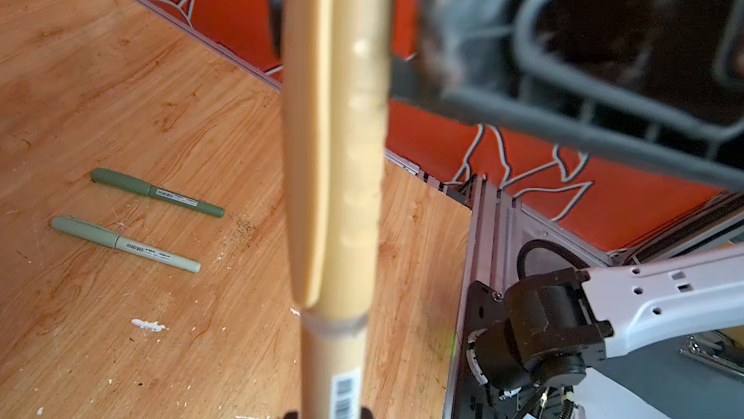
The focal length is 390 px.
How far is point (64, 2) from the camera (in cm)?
54.4
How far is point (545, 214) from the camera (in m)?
0.67
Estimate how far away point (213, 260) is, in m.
0.41
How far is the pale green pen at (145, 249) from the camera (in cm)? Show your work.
Physical size ~ 14.1 cm
Edge pixels: (52, 220), (200, 266)
Size in pixels = sqrt((200 - 52)**2 + (266 - 220)**2) = 155 px
Depth = focal length * physical size / size in pixels = 390 * 14.1 / 155 = 35.5 cm
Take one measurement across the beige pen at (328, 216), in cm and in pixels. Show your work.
Physical size ~ 1.3 cm
Edge pixels: (287, 214), (378, 220)
Size in pixels = sqrt((378 - 287)**2 + (220 - 214)**2) = 91 px
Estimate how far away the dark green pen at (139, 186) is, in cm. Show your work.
Physical size ~ 13.9 cm
Edge pixels: (92, 172), (224, 211)
Size in pixels = sqrt((224 - 92)**2 + (211 - 172)**2) = 138 px
Depth = focal length * physical size / size in pixels = 390 * 13.9 / 138 = 39.3 cm
